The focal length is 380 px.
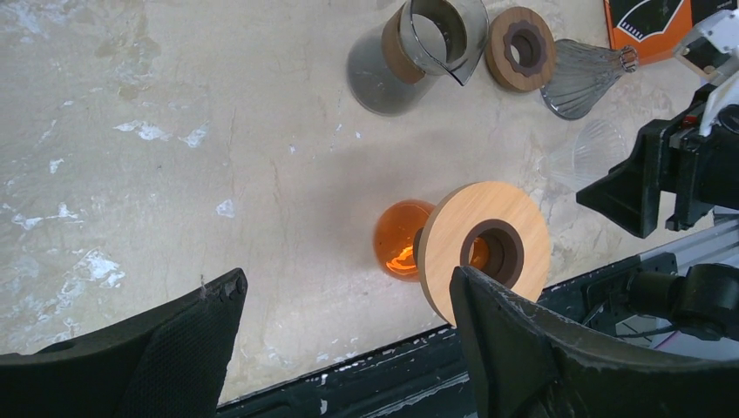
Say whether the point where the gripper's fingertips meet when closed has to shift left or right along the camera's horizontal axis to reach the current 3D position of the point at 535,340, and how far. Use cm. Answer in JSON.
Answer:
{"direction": "right", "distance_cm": 4.4}

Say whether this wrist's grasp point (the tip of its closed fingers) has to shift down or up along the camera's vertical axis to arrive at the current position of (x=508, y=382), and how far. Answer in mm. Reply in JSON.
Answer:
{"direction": "down", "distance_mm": 21}

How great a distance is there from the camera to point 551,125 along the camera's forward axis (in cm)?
49.9

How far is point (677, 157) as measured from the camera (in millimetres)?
281

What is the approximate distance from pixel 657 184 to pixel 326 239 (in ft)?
0.96

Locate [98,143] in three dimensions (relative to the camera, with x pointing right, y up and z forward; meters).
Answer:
(-0.232, 0.058, 0.311)

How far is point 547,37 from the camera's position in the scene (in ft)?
1.50

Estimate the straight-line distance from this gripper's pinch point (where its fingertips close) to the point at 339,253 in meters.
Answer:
0.25

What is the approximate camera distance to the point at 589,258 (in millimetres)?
531

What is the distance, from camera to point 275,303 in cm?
36.8

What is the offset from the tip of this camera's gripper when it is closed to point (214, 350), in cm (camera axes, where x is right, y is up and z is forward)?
(-4.2, -1.8, -3.2)

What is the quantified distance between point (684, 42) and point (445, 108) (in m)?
0.22

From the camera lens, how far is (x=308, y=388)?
0.38 m

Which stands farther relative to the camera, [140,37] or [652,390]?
[140,37]

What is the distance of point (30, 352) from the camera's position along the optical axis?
29.6 centimetres

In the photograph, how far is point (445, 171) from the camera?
439mm

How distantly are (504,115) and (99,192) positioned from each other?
0.44 metres

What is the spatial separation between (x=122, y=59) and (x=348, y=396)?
0.38 metres

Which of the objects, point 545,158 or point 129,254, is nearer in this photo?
point 129,254

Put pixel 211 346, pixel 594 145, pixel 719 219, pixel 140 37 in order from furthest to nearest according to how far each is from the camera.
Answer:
1. pixel 719 219
2. pixel 594 145
3. pixel 140 37
4. pixel 211 346

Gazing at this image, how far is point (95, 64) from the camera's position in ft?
1.01

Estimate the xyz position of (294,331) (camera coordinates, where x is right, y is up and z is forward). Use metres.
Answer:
(-0.081, -0.119, 0.375)

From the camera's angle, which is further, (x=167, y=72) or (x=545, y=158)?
(x=545, y=158)

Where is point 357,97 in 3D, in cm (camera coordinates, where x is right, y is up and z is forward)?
(-1.8, 12.2, 39.6)

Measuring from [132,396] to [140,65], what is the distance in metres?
0.33

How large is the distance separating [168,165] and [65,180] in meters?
0.08

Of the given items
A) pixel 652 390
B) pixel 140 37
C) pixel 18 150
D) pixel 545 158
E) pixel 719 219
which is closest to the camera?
pixel 652 390
